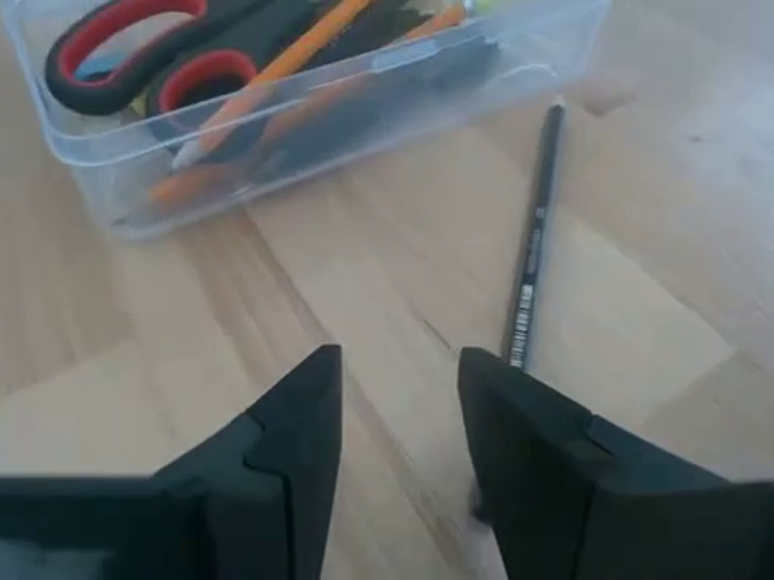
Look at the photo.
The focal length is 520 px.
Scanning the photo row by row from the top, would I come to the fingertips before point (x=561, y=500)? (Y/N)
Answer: Y
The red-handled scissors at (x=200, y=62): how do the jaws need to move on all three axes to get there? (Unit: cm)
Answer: left: 6.8, up: 6.7 and forward: 10.6
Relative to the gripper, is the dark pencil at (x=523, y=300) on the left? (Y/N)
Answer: N
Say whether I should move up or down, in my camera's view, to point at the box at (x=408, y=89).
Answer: up
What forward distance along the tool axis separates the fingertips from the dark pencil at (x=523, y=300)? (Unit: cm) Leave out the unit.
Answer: 4.2
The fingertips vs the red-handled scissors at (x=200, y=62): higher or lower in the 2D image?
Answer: lower
